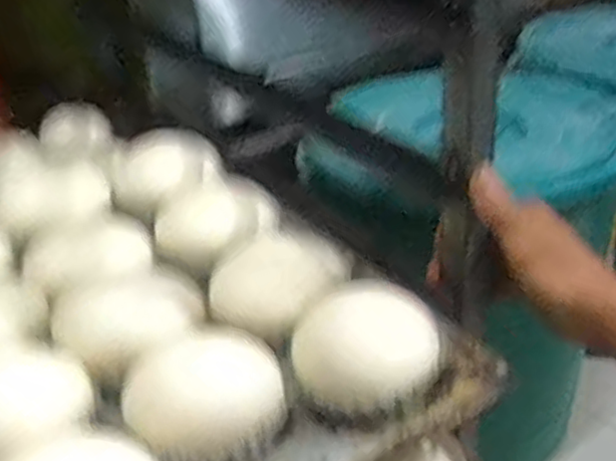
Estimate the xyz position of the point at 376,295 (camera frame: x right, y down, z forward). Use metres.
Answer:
(0.045, 0.043, 0.461)

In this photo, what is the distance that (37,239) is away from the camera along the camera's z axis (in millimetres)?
586

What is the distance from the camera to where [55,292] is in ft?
1.758

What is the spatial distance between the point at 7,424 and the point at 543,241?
32.8cm

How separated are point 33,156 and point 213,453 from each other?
0.707 metres

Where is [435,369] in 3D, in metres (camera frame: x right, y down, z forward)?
(0.079, 0.087, 0.426)

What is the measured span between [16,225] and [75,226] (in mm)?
49

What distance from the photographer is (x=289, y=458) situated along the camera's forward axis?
407 mm

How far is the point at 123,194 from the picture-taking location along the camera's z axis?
65.3 cm

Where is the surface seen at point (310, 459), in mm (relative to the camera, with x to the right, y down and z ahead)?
(1, 133, 401)

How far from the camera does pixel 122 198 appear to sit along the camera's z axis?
25.68 inches

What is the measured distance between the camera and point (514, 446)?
1.166m

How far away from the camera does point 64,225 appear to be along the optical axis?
1.951 ft

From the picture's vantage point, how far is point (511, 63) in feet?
4.062

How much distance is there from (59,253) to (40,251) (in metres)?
0.021

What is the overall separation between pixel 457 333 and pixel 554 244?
0.091m

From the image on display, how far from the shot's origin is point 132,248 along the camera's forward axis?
0.569 m

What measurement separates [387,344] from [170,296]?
167mm
